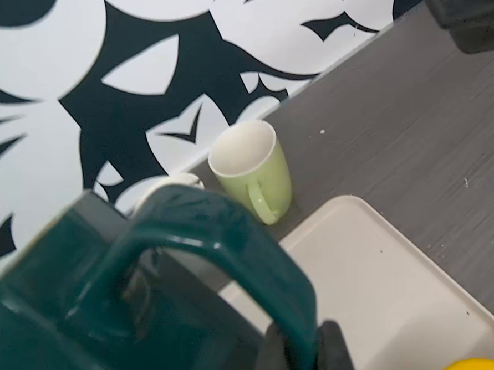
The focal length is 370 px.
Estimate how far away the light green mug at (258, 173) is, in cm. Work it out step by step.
True size ≈ 12.1 cm
Endpoints: (229, 128), (284, 213)
Apparent size = sqrt((284 - 229)^2 + (213 - 128)^2) = 101 px
Depth = focal length * true size / apparent size = 370 * 12.1 / 101 = 44.3 cm
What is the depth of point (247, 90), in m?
0.643
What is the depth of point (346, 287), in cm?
38.7
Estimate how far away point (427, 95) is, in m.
0.560
